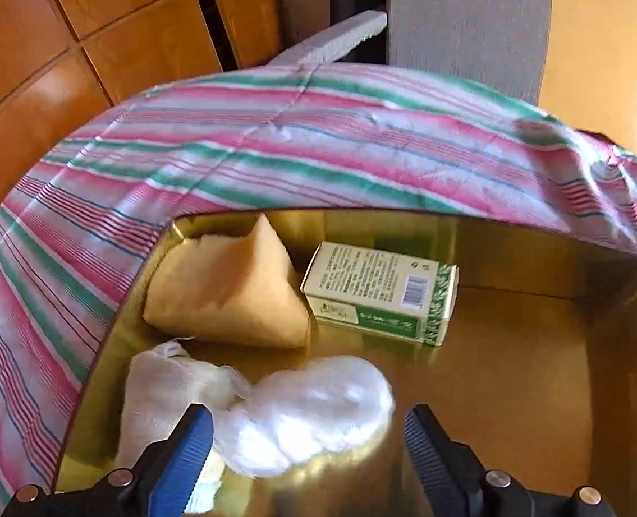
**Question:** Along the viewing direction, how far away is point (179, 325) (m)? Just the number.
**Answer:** 0.157

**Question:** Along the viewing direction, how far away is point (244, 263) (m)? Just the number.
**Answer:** 0.155

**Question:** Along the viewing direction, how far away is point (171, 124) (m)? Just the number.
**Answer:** 0.392

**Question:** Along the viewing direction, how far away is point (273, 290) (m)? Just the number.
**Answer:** 0.153

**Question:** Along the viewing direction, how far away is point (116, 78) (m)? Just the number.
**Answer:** 0.654

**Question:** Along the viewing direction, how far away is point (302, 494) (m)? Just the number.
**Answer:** 0.130

